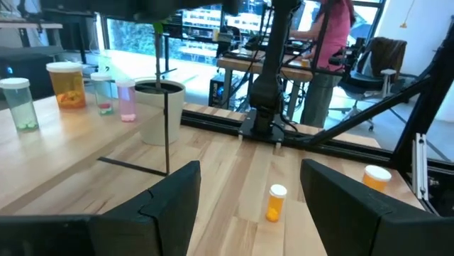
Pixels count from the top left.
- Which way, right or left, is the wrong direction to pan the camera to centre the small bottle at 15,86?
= right
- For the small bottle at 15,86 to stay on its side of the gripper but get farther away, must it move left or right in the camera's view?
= left
